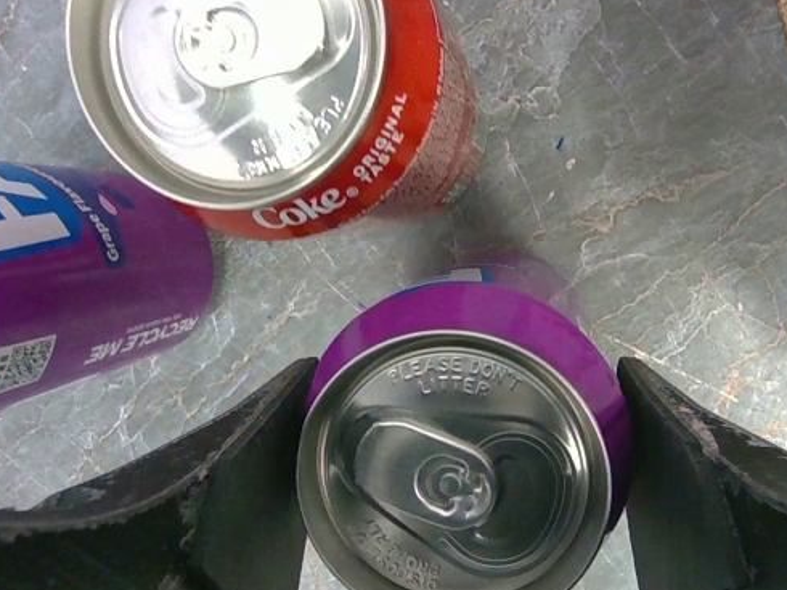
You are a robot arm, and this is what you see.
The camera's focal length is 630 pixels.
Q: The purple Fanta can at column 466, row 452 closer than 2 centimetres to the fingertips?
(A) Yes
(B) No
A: B
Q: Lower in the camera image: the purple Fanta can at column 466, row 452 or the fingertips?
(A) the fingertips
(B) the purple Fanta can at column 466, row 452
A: B
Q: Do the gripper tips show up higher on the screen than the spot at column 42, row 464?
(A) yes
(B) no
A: A
